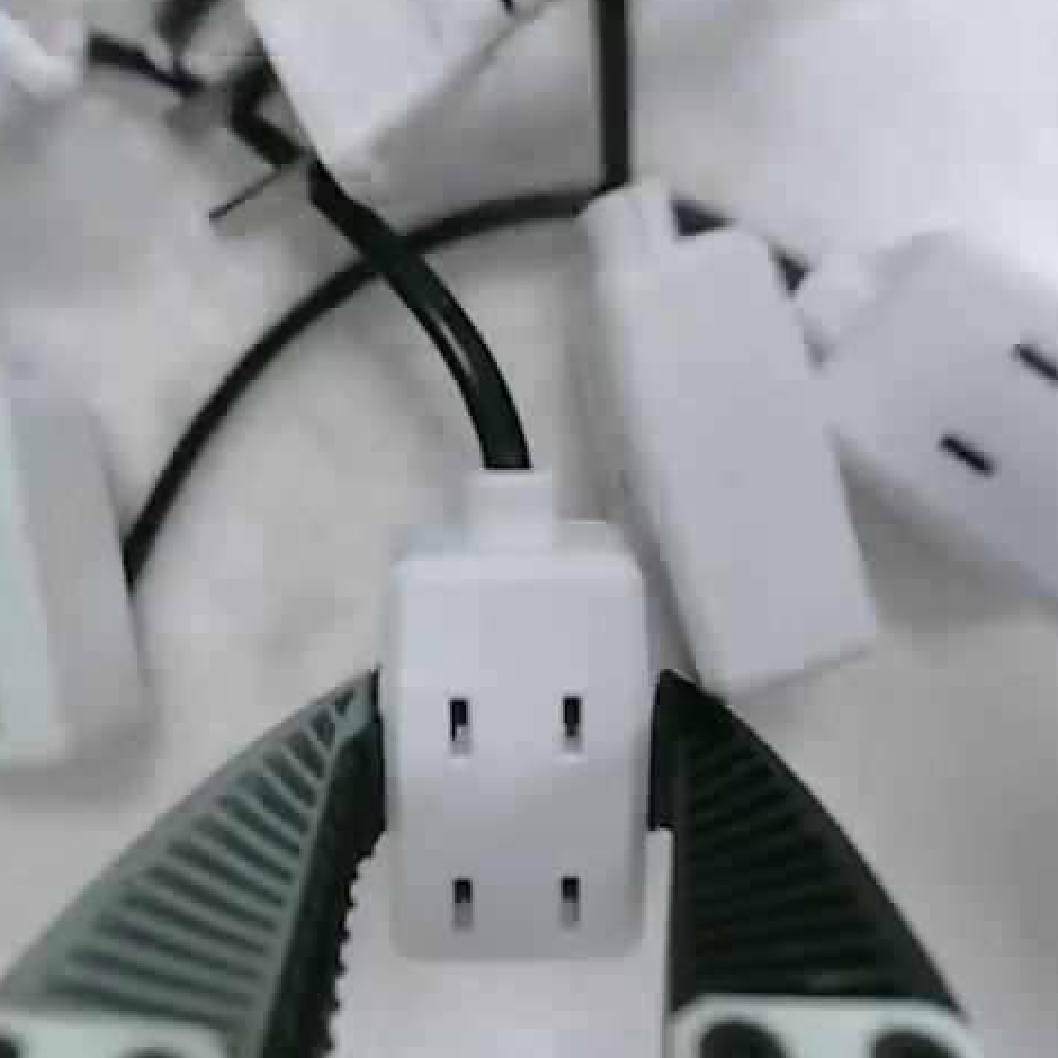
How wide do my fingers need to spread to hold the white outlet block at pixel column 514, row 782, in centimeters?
2.8 centimeters

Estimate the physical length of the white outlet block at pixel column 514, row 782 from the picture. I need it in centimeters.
5.4 centimeters

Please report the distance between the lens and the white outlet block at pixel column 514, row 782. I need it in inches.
4.3 inches

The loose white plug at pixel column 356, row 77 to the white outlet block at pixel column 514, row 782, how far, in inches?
3.0 inches

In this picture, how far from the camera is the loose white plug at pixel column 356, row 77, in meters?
0.108 meters

